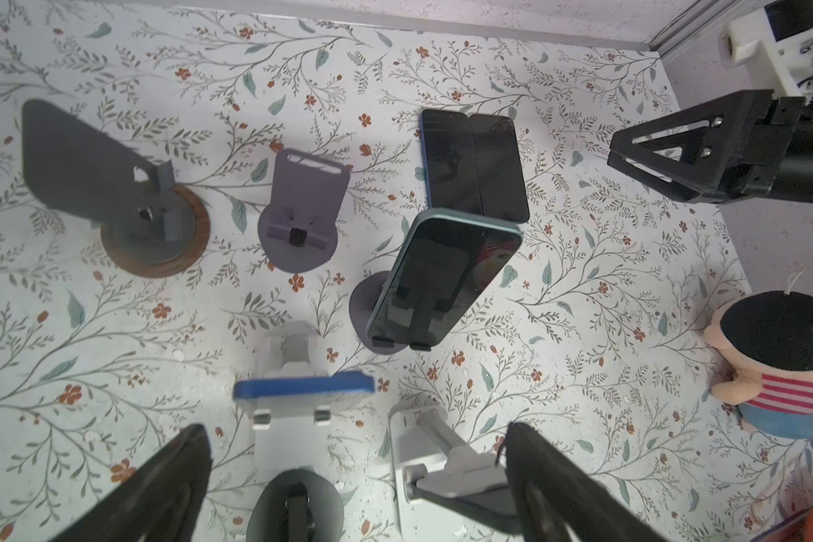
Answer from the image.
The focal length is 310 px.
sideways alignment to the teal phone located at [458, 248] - right 2.5 in
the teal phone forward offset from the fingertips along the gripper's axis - 4.8 in
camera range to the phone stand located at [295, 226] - 11.5 in
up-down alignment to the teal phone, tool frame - up 0.2 in
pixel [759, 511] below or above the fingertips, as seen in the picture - below
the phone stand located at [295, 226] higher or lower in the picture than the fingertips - higher
